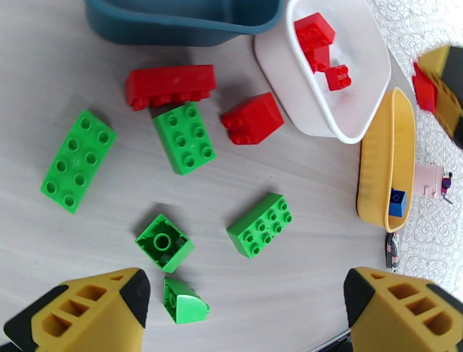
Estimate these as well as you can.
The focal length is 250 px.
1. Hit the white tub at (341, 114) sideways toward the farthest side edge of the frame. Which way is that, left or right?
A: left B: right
A
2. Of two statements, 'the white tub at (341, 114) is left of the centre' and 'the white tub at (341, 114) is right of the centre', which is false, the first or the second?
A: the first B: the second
A
